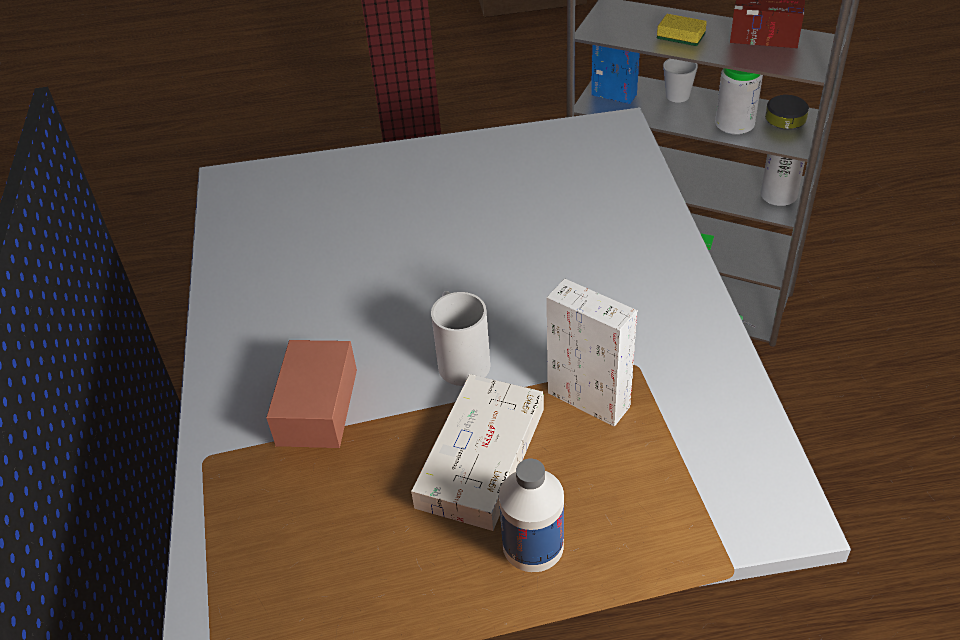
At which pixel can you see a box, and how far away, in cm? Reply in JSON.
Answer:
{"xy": [478, 451], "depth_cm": 119.1}

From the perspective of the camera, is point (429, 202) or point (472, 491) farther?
point (429, 202)

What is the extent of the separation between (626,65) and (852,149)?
43.31 inches

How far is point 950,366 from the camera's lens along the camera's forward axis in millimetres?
2321

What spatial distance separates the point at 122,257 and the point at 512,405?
6.111 feet

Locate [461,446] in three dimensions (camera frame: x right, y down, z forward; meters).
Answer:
(-0.022, 0.151, 1.198)

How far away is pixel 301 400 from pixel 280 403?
0.085ft

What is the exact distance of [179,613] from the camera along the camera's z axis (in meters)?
1.105

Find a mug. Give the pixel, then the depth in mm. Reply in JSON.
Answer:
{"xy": [460, 344], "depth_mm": 1258}

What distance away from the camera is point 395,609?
1.093m

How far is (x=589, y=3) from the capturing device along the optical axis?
3.609 metres

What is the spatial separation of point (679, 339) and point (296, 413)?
1.691 feet

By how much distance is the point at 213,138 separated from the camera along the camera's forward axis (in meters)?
3.147

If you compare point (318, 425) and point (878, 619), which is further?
point (878, 619)

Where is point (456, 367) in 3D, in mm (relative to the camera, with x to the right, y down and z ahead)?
(-30, 61, 1289)

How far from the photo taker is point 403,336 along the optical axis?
54.47 inches

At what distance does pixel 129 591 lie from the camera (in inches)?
62.59

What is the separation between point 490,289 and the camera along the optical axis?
4.722 ft

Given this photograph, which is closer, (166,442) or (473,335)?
(473,335)
